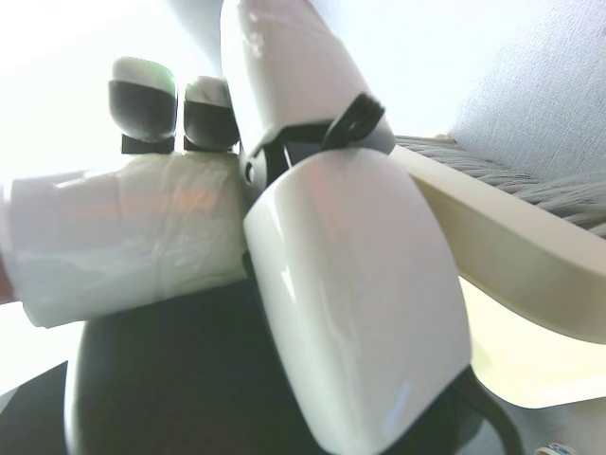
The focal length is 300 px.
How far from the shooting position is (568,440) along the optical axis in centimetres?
21.9

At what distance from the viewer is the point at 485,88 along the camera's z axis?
14.8 cm

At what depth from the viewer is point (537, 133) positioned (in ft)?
0.45

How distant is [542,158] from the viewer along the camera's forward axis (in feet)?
0.46

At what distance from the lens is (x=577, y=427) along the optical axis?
0.20 metres

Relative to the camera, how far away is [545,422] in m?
0.23

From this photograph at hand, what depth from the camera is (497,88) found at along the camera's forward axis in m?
0.14

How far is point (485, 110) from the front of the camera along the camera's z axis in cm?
15.3

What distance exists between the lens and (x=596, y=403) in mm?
181
